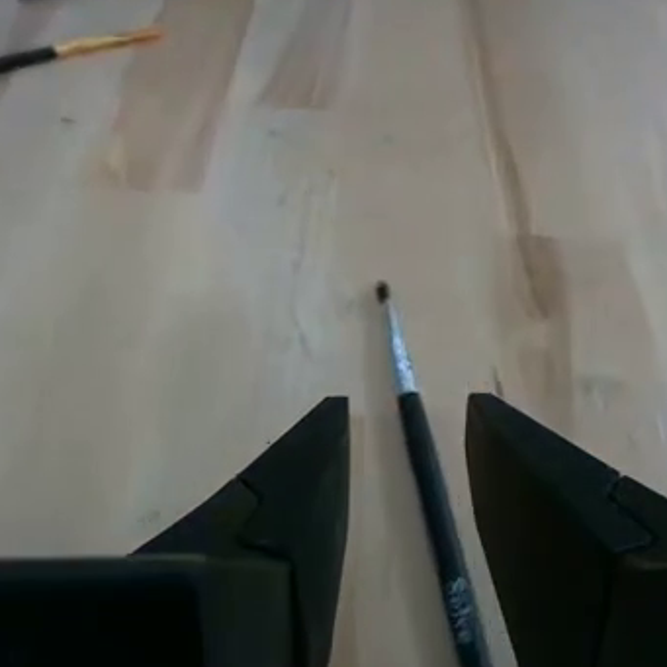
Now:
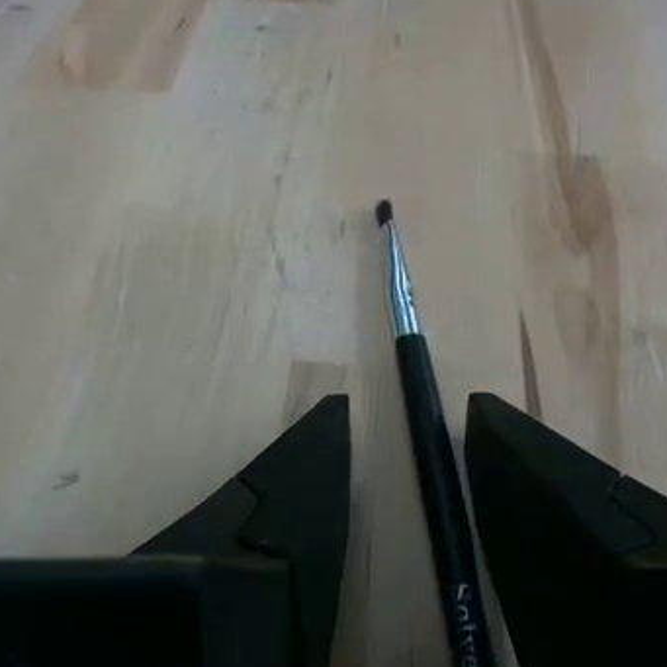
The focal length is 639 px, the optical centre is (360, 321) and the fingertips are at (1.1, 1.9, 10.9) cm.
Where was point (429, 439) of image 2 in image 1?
[429, 475]
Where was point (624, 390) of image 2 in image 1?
[576, 431]
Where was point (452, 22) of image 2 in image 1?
[431, 123]
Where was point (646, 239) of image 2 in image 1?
[593, 305]
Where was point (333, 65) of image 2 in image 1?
[334, 163]
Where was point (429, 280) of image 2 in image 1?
[423, 350]
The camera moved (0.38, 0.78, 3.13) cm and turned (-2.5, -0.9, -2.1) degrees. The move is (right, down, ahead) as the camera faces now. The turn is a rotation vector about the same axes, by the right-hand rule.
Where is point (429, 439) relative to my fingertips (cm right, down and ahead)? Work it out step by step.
In image 1: (429, 475)
Lens distortion: small
With the camera's turn undone = (429, 475) rotated by (2.5, 0.9, 2.1) degrees = (433, 449)
Parallax in y = 449 - 439 = 10 px
Pixels from centre = 449 - 321 = 128 px
Depth = (focal length * move down - pixels from centre * move ahead) / parallax = (639 * 0.78 - 128 * 3.13) / 10 = (498.42 - 400.64) / 10 = 97.78 / 10 = 9.8 cm
Right of the camera = (x - centre x) * depth / focal length = (429 - 360) * 9.8 / 639 = 1.1 cm
Down from the camera = (y - centre y) * depth / focal length = (439 - 321) * 9.8 / 639 = 1.8 cm
Offset = (right, down, depth) - fingertips = (1.1, 1.8, 9.8) - (1.1, 1.9, 10.9) = (0.0, -0.1, -1.1) cm
Between the fingers? yes
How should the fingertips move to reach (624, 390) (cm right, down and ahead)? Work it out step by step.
In image 1: (576, 431)
Lens distortion: small
With the camera's turn undone = (576, 431) rotated by (2.5, 0.9, 2.1) degrees = (582, 411)
Parallax in x = 582 - 624 = -42 px
Pixels from centre = 582 - 360 = 222 px
Depth = (focal length * move right - pixels from centre * move ahead) / parallax = (639 * 0.38 - 222 * 3.13) / (-42) = (242.82 - 694.86) / (-42) = -452.04 / (-42) = 10.8 cm
Right of the camera = (x - centre x) * depth / focal length = (624 - 360) * 10.8 / 639 = 4.5 cm
Down from the camera = (y - centre y) * depth / focal length = (390 - 321) * 10.8 / 639 = 1.2 cm
Offset = (right, down, depth) - fingertips = (4.5, 1.2, 10.8) - (1.1, 1.9, 10.9) = (3.4, -0.7, -0.1) cm
Between the fingers? maybe
